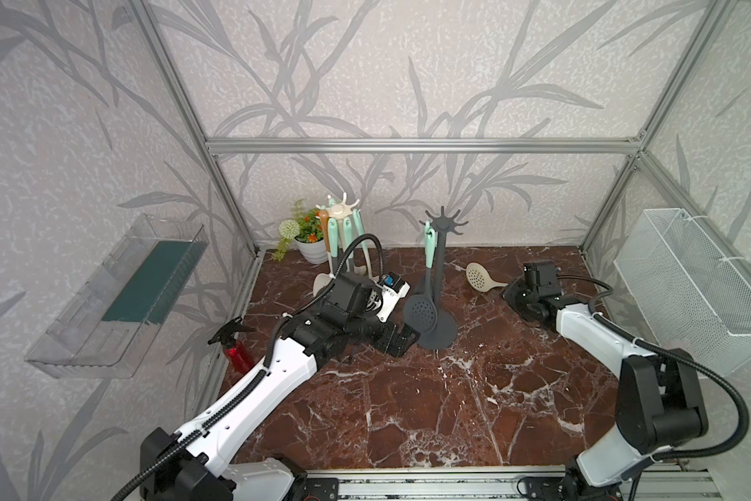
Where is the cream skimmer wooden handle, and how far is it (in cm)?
(324, 214), 72.7 cm
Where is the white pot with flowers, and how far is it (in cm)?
(308, 238), 109.7 cm
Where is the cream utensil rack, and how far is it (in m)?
(341, 210), 0.743 m
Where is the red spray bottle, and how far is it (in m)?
(227, 336), 0.834 m
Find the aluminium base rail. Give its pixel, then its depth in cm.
(448, 494), 76.4 cm
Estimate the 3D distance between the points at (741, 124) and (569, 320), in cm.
54.7
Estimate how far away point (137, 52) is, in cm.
74.4
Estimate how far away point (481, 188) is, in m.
1.096
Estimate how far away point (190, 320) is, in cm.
92.8
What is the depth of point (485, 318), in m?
1.050
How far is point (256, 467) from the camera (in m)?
0.578
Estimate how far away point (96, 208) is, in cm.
64.8
